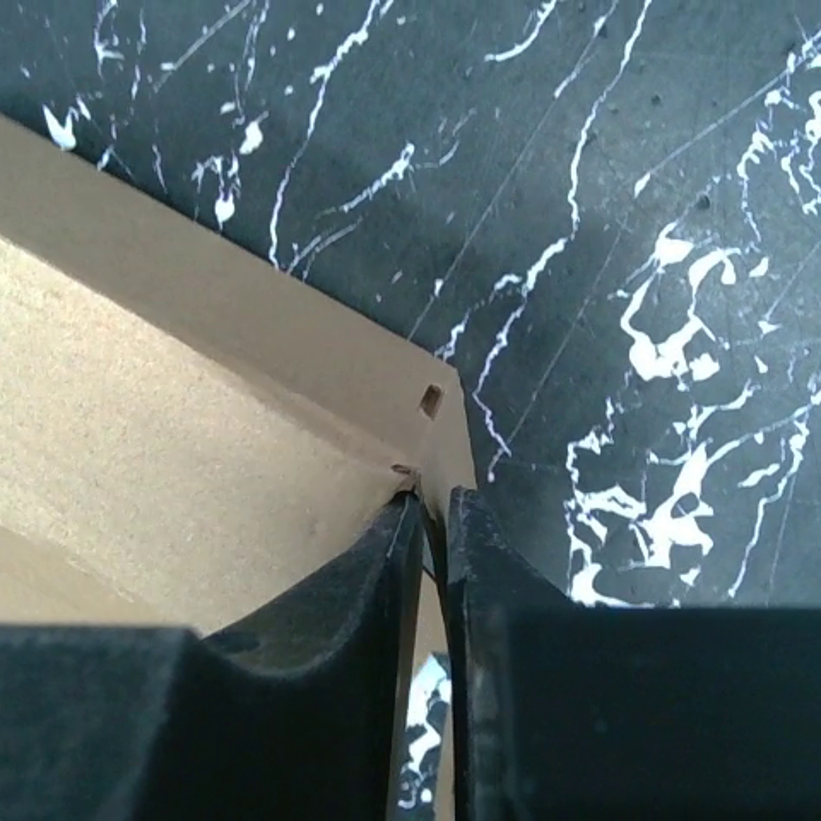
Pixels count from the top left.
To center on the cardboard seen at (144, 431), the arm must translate left.
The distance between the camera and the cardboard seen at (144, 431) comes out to 0.135 m.
